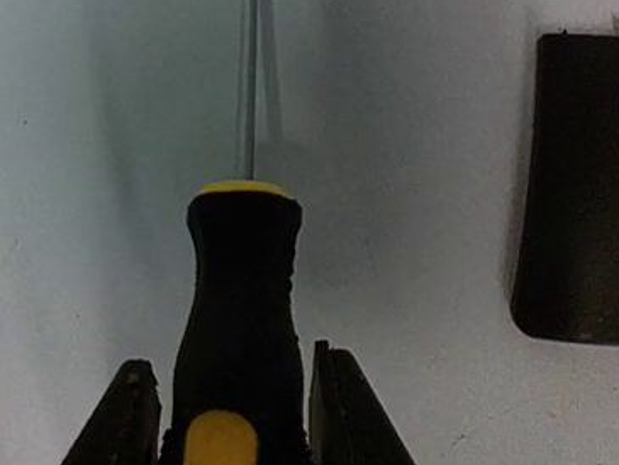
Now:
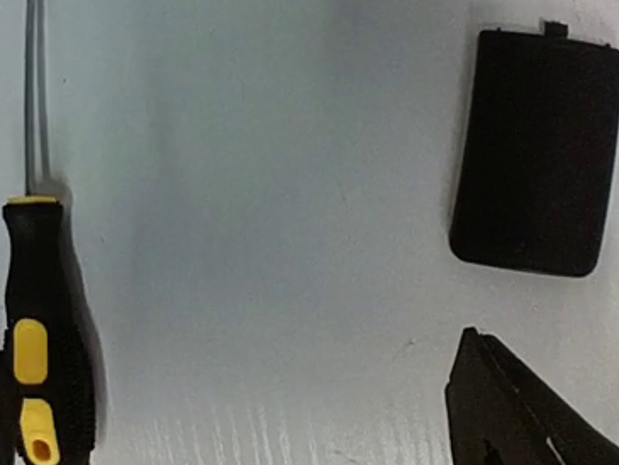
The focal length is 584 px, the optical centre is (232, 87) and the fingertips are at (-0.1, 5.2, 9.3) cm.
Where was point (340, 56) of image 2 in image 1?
[360, 76]
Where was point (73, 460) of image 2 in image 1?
out of view
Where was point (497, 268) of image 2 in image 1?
[573, 344]
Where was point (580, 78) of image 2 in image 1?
out of view
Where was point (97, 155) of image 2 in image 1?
[60, 216]
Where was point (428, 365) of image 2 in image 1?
[484, 463]
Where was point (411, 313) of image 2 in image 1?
[464, 402]
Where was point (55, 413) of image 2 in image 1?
out of view
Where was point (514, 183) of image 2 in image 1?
[593, 233]
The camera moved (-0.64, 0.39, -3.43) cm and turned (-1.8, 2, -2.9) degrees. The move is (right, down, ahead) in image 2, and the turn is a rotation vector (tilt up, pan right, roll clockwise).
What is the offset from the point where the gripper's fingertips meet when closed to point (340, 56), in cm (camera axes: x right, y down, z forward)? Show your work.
In image 1: (360, 76)
Lens distortion: small
Corrected for the turn = (360, 76) rotated by (1.8, -2, 2.9) degrees = (340, 64)
Parallax in y = 64 - 56 = 8 px, too small to triangulate
Depth ≈ 14.8 cm
Right of the camera = (x - centre x) · depth / focal length = (340 - 232) · 14.8 / 584 = 2.7 cm
Down from the camera = (y - centre y) · depth / focal length = (56 - 87) · 14.8 / 584 = -0.8 cm
Offset = (right, down, depth) - fingertips = (2.7, -0.8, 14.8) - (-0.1, 5.2, 9.3) = (2.8, -6.0, 5.5) cm
Between the fingers? no
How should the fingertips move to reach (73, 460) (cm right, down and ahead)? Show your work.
In image 1: out of view, so can't triangulate
Depth ≈ 13.7 cm
Right of the camera ≈ -4.5 cm
Down from the camera ≈ 10.5 cm
Offset = (right, down, depth) - fingertips = (-4.5, 10.5, 13.7) - (-0.1, 5.2, 9.3) = (-4.4, 5.3, 4.4) cm
Between the fingers? no
